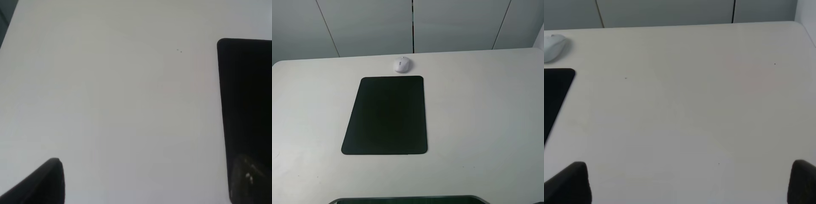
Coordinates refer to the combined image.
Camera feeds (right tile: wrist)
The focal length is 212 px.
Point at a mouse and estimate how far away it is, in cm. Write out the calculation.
Location: (553, 47)
Edge pixels: (556, 34), (556, 58)
Span in the image = 58 - 34 = 24 px
Physical span ≈ 6.3 cm
Depth = focal length × physical span / span in the image = 212 × 6.3 / 24 = 55.6 cm
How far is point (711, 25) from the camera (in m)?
0.622
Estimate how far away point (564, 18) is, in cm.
73.7
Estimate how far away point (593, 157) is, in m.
0.361
